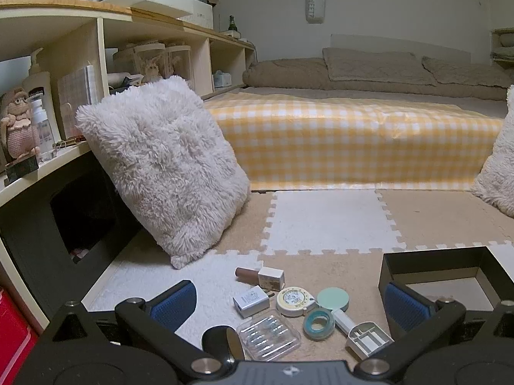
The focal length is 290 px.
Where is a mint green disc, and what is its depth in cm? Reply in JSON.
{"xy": [332, 298], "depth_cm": 41.8}
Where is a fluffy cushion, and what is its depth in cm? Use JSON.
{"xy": [162, 148], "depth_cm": 46.8}
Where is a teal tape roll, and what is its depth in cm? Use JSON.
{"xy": [319, 322], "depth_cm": 39.2}
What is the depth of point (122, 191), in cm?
43.8
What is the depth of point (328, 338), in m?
0.367
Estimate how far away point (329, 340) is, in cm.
36.5
